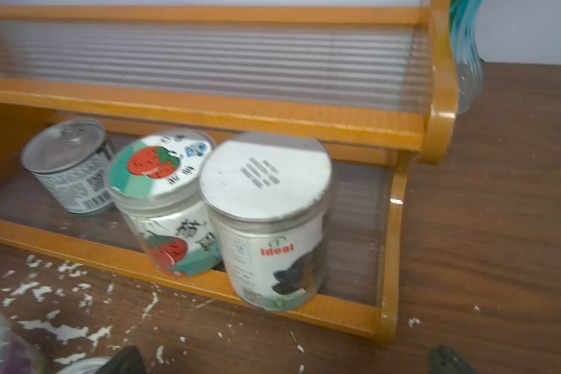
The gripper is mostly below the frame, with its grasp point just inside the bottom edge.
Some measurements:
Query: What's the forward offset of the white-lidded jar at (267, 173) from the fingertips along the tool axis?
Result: around 11.0cm
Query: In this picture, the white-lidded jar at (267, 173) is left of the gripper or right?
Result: left
